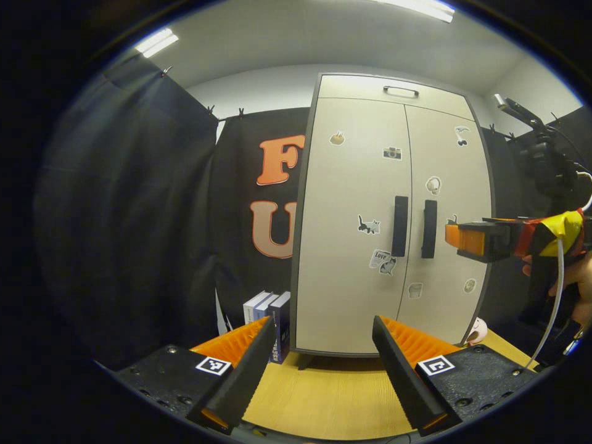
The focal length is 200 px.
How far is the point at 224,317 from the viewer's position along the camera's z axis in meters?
1.11

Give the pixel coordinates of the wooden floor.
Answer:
[327,394]

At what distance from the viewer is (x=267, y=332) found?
12.6cm

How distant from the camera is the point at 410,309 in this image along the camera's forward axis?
0.39 m

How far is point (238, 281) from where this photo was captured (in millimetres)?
1080

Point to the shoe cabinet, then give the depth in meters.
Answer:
(389, 234), 0.408 meters

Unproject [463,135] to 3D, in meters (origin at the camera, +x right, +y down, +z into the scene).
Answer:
(0.468, -0.293, 0.361)

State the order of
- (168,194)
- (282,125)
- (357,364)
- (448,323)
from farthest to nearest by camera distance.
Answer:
(282,125) > (168,194) > (357,364) > (448,323)

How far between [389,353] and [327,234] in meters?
0.36

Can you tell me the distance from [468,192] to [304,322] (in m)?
0.58

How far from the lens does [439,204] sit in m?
0.38

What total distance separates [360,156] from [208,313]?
1.19 m

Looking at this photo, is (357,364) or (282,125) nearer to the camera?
(357,364)

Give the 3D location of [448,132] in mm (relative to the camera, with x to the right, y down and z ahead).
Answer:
(413, -293, 374)

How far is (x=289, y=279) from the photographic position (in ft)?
3.33

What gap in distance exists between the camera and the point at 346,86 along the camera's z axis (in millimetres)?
456

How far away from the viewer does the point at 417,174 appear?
1.301ft

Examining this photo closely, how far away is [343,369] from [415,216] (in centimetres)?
60.1
